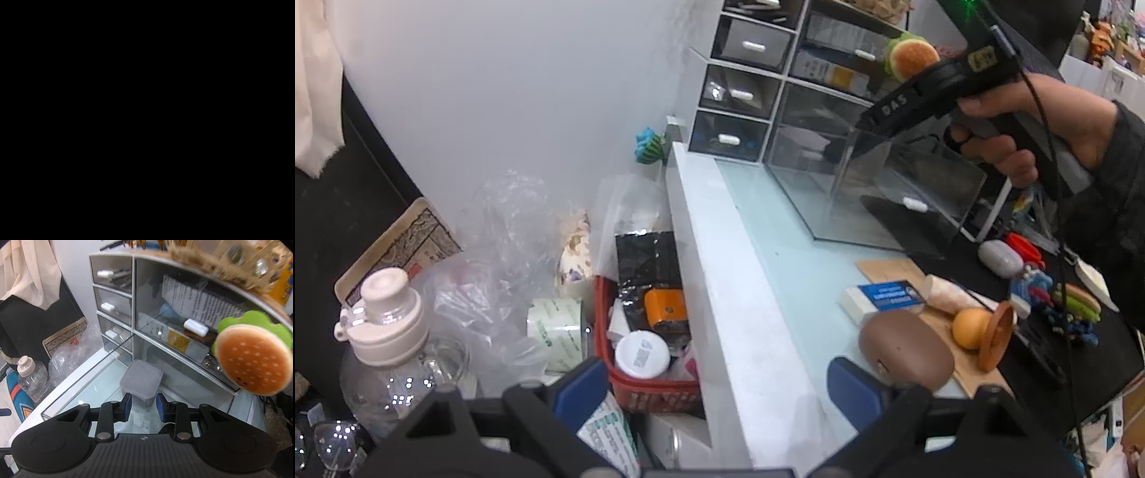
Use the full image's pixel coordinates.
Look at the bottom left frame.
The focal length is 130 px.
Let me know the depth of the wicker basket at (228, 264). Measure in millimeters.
Estimated at 51 mm.
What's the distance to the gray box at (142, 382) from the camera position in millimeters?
Estimated at 179 mm.
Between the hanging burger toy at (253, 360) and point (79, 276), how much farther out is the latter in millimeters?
Depth difference is 350 mm.
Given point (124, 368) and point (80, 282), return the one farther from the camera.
Point (80, 282) sits farther back.
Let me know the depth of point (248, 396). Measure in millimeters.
About 214 mm from the camera.
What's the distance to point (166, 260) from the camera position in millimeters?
I'd say 83 mm.
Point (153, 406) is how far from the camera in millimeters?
205 mm or so.
